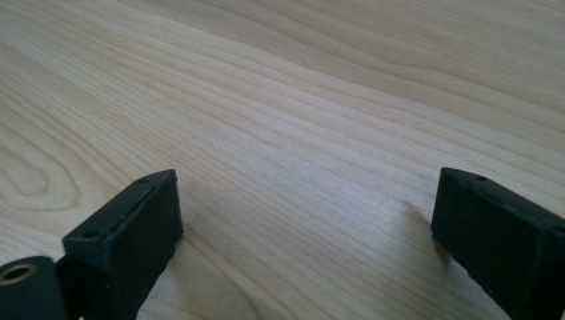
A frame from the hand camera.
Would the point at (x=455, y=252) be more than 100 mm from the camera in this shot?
Nope
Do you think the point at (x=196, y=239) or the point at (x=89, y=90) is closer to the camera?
point at (x=196, y=239)
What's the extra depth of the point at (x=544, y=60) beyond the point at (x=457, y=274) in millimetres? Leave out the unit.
46
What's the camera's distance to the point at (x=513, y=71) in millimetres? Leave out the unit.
135
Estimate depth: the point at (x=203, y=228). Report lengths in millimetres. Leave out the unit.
100
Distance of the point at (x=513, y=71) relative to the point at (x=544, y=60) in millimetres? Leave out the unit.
19
